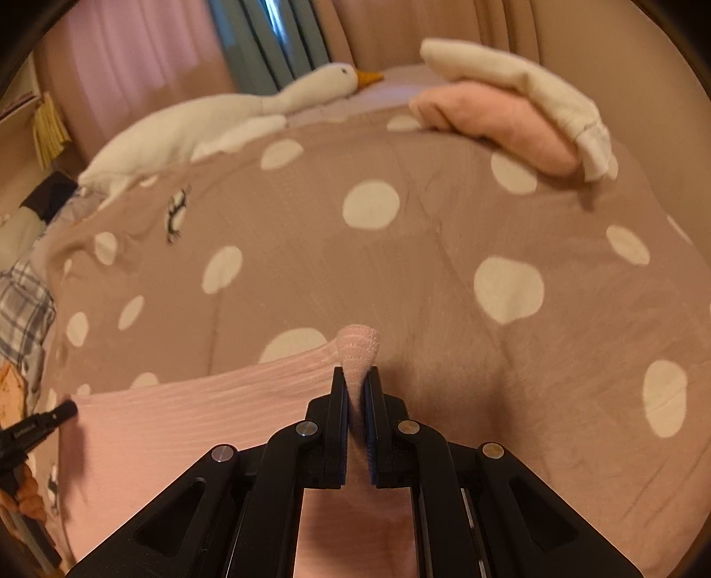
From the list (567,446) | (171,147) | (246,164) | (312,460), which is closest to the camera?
(312,460)

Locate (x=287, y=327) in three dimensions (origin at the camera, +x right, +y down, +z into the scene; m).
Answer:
(-0.061, 0.020, 0.243)

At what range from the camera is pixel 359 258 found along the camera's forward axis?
27.0 cm

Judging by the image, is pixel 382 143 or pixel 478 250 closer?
pixel 478 250

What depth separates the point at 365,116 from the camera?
1.303 feet

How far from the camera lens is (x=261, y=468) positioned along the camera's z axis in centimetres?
5.8

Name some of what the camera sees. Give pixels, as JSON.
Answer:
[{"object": "teal curtain", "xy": [262, 40]}]

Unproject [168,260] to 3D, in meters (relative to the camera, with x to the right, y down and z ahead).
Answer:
(-0.301, -0.072, 0.363)

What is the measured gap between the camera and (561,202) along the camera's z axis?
251 mm

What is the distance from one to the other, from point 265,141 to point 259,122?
18.2cm

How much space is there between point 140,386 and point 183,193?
0.322 meters

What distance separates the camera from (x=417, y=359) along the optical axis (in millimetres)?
195

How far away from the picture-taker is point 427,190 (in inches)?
11.48

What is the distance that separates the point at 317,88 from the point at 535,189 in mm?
638

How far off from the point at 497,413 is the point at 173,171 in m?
0.617

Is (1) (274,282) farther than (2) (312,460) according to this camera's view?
Yes

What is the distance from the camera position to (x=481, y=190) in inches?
10.91

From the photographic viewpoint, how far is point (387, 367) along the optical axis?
19.7 cm
